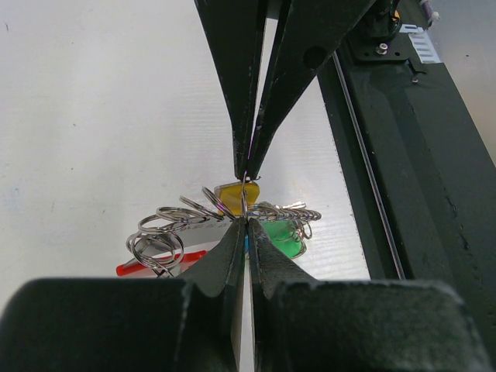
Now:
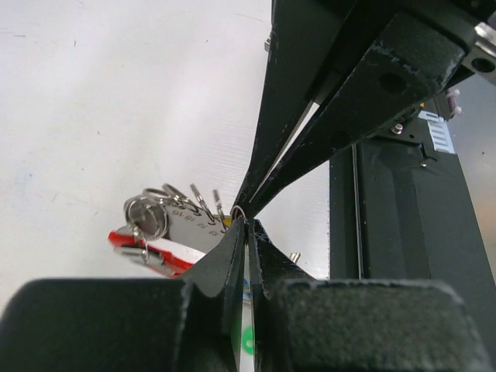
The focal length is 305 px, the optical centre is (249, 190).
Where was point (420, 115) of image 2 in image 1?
[401, 30]
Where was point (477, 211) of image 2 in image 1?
[473, 115]
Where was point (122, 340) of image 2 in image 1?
on the gripper
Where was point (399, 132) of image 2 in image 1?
[384, 52]
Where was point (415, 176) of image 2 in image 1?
[409, 94]
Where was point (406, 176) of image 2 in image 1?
[400, 96]
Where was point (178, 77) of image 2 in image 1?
[140, 43]
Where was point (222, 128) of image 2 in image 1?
[204, 89]
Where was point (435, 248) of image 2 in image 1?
[442, 161]
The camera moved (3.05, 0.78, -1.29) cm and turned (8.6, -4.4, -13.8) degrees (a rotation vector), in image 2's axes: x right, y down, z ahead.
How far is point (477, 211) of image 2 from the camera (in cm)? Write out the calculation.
In image 1: (473, 115)
Lens distortion: small
Corrected for the turn = (473, 115) rotated by (-8.6, 4.4, 13.8) degrees = (515, 219)
Shift in x = 515 − 477 = 38 px
Pixels from centre = 515 − 249 = 266 px
Depth = (focal length × move right − pixels from centre × move ahead) / shift = (305 × 3.05 − 266 × (-1.29)) / 38 = (930.25 − (-343.14)) / 38 = 1273.39 / 38 = 33.5 cm
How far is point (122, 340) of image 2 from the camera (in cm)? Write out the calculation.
In image 1: it moves with the camera, so can't triangulate
Depth by eye ≈ 3.0 cm
